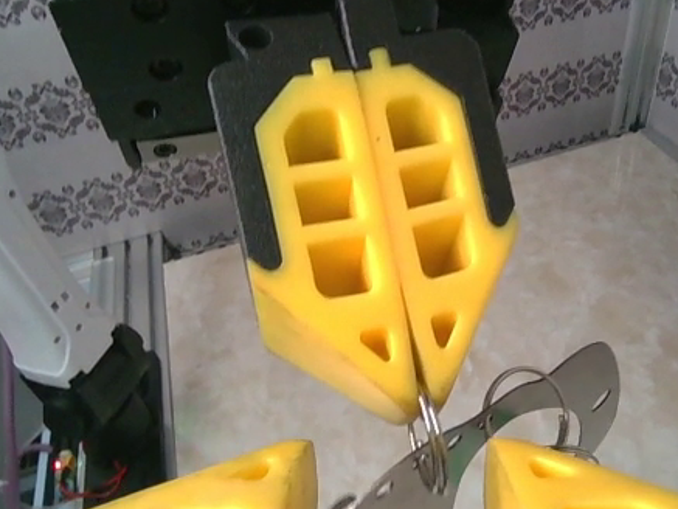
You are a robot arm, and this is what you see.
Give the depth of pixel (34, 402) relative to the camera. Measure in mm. 673
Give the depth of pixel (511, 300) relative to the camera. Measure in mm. 675
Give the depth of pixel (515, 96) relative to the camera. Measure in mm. 864
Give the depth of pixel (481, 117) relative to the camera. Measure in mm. 115
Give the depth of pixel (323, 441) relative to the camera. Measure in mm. 584
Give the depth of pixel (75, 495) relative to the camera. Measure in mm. 573
